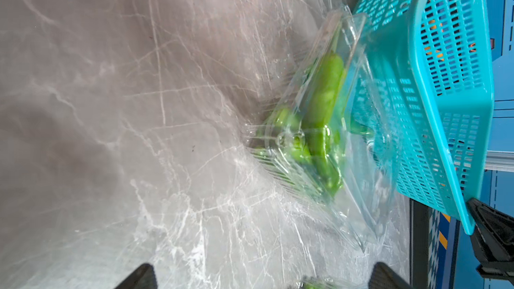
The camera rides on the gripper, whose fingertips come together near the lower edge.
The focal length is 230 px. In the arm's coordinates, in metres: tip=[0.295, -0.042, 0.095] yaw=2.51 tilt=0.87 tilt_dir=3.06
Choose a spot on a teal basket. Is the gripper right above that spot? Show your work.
Teal basket: pixel (422, 2)
Going straight down, the gripper lands at: (177, 221)
Offset right in the image ~ 0.170 m
Offset up in the image ~ 0.157 m
Image right, in the arm's axes = (cos(yaw), sin(yaw)) = (cos(2.51), sin(2.51)) = (-0.807, 0.590)
Image up, in the arm's axes = (-sin(yaw), cos(yaw)) = (-0.590, -0.807)
Move = offset right * image right + offset up * image up = 0.170 * (-0.807, 0.590) + 0.157 * (-0.590, -0.807) = (-0.230, -0.026) m
Goal = tip + move = (0.295, -0.042) + (-0.230, -0.026) = (0.065, -0.068) m
Distance to move = sqrt((-0.230)**2 + (-0.026)**2) = 0.231 m
Lined up (within 0.02 m)? 0.231 >= 0.02, so no
